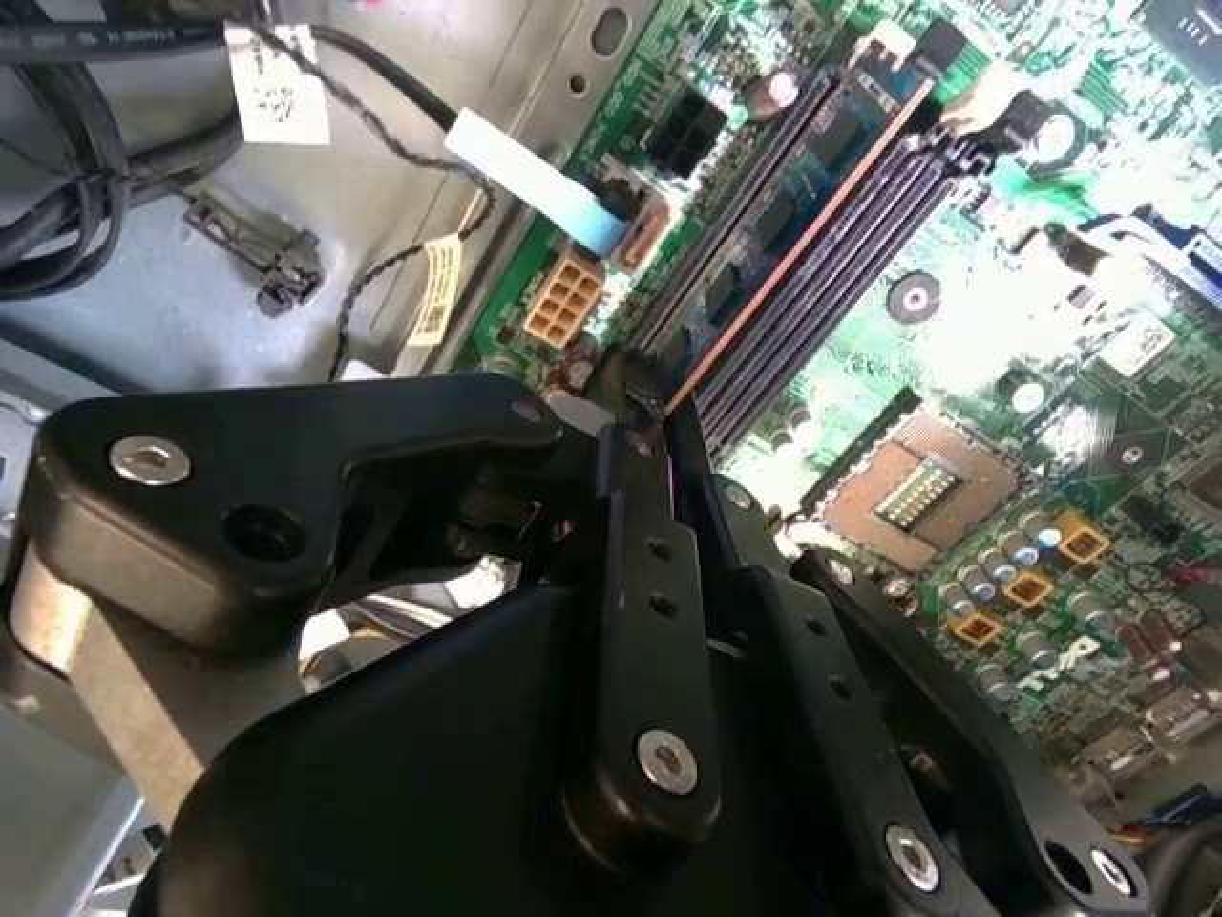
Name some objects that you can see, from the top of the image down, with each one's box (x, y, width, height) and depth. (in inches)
green computer motherboard: [460, 0, 762, 823]; 7.3 in
black cable bundle: [0, 0, 241, 302]; 6.4 in

